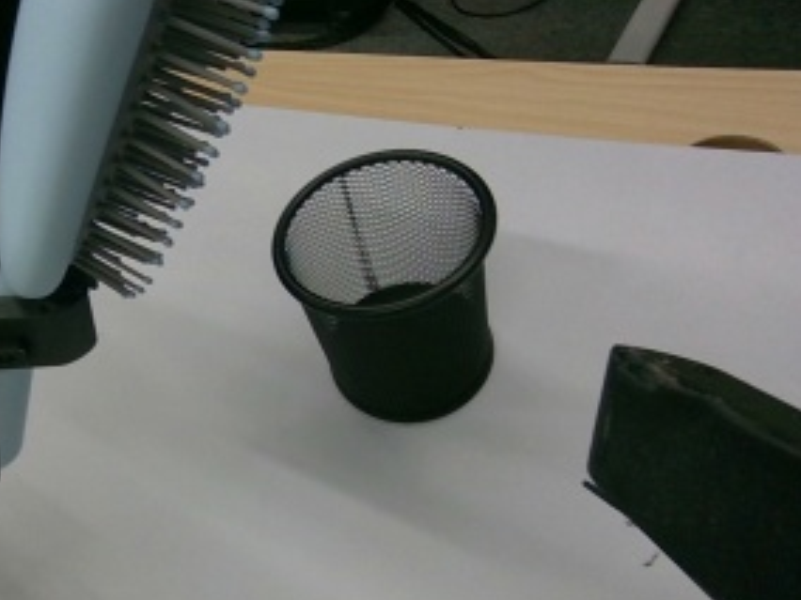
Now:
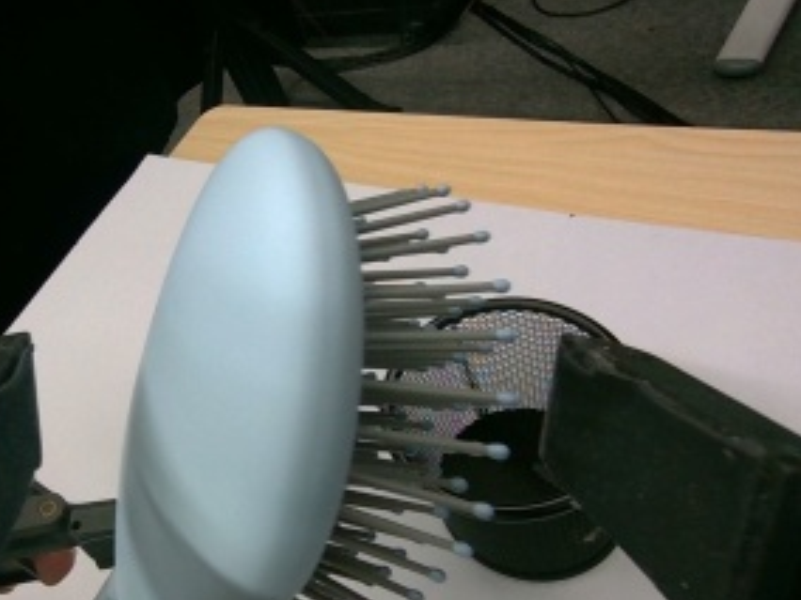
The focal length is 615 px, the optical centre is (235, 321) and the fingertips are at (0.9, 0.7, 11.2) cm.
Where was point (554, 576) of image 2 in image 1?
[425, 416]
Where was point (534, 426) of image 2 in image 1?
[421, 294]
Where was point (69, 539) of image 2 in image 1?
out of view
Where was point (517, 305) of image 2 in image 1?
[405, 156]
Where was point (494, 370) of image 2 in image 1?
[381, 219]
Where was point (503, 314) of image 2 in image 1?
[391, 165]
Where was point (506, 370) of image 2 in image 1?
[393, 219]
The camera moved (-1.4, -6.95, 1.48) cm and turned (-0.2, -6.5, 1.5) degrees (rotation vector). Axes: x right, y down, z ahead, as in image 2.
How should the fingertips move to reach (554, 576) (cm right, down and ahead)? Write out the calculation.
Match in image 1: (425, 416)
Lens distortion: small
With the camera's turn undone = (425, 416) rotated by (0.2, 6.5, -1.5) degrees = (507, 412)
Disparity in y = 412 - 576 = -164 px
Pixels from centre = 412 - 321 = 91 px
Depth = (focal length * move down - pixels from centre * move ahead) / disparity = (615 * (-6.95) - 91 * 1.48) / (-164) = (-4274.25 - 134.68) / (-164) = -4408.93 / (-164) = 26.9 cm
Right of the camera = (x - centre x) * depth / focal length = (554 - 235) * 26.9 / 615 = 14.0 cm
Down from the camera = (y - centre y) * depth / focal length = (576 - 321) * 26.9 / 615 = 11.2 cm
From the fingertips = (right, down, depth) - fingertips = (14.0, 11.2, 26.9) - (0.9, 0.7, 11.2) = (13.1, 10.5, 15.7) cm
Between the fingers? no
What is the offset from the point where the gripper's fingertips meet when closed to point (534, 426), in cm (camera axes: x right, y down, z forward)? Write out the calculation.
Match in image 1: (421, 294)
Lens distortion: small
With the camera's turn undone = (421, 294) rotated by (0.2, 6.5, -1.5) degrees = (499, 285)
Disparity in y = 285 - 426 = -141 px
Pixels from centre = 285 - 321 = -36 px
Depth = (focal length * move down - pixels from centre * move ahead) / disparity = (615 * (-6.95) - (-36) * 1.48) / (-141) = (-4274.25 - (-53.28)) / (-141) = -4220.97 / (-141) = 29.9 cm
Right of the camera = (x - centre x) * depth / focal length = (534 - 235) * 29.9 / 615 = 14.5 cm
Down from the camera = (y - centre y) * depth / focal length = (426 - 321) * 29.9 / 615 = 5.1 cm
From the fingertips = (right, down, depth) - fingertips = (14.5, 5.1, 29.9) - (0.9, 0.7, 11.2) = (13.6, 4.4, 18.7) cm
Between the fingers? no
